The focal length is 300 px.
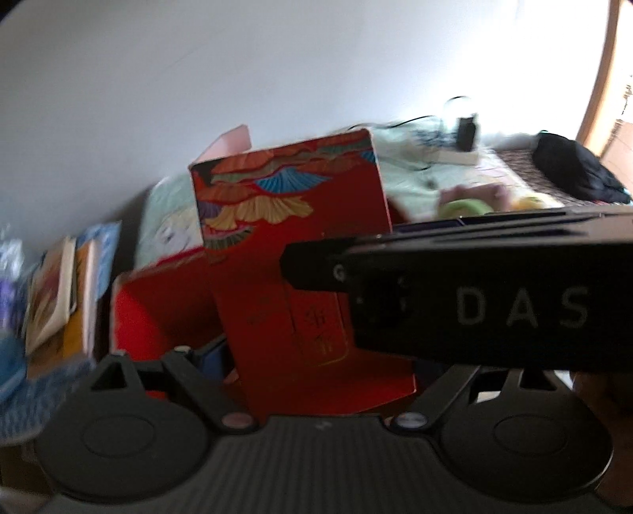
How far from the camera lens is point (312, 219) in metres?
0.11

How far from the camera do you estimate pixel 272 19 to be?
1.250 feet

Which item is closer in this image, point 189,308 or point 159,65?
point 189,308

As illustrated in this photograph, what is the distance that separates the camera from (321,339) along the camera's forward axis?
0.375ft

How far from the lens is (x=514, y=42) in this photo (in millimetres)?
502

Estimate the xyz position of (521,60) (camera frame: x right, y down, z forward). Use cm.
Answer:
(55.7, -57.6, 54.9)

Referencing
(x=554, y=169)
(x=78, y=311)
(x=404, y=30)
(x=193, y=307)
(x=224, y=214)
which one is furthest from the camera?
(x=554, y=169)

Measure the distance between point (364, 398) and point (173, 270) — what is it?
198 millimetres

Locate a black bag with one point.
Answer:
[574,170]

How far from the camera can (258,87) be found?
48.0 centimetres

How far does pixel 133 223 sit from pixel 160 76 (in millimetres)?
352

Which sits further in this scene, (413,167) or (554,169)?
(554,169)

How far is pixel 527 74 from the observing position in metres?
0.59

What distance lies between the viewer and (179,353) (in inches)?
3.53

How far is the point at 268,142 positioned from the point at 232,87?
0.15 metres

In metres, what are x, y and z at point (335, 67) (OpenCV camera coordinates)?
(0.018, -0.387, 0.491)

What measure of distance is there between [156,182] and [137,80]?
0.23 m

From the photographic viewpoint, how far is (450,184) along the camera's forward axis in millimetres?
494
